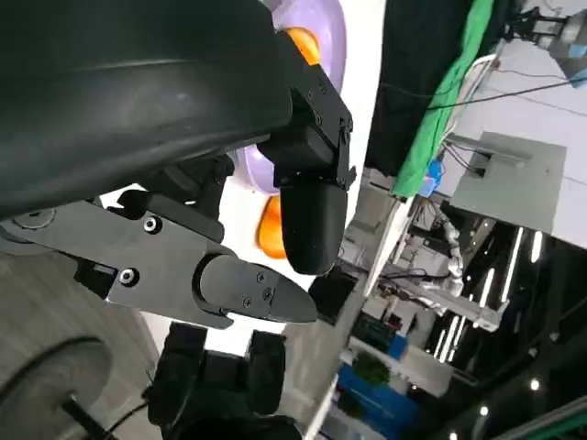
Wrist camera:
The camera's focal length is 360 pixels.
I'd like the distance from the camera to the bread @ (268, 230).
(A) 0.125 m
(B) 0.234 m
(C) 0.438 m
C
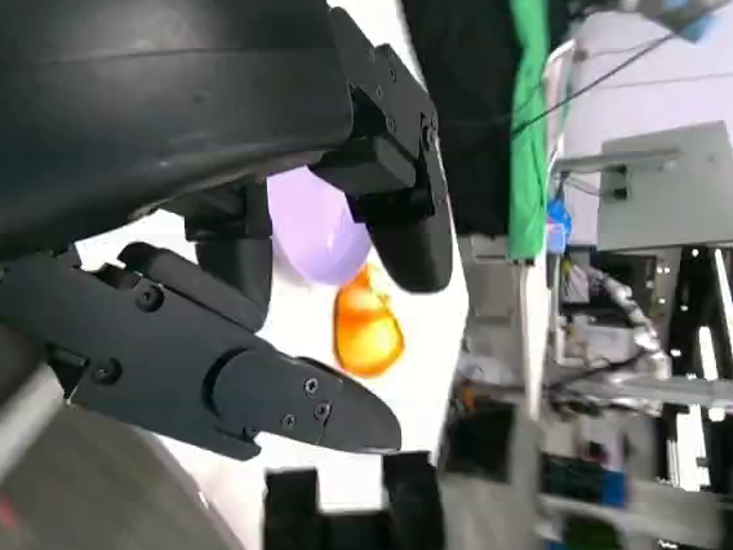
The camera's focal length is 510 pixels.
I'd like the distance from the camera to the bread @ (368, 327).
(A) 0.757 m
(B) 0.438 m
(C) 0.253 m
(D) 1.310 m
B
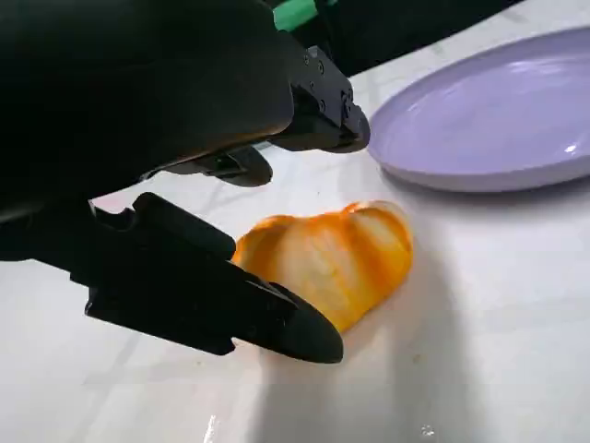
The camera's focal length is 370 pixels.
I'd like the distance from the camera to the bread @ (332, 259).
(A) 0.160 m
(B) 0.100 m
A
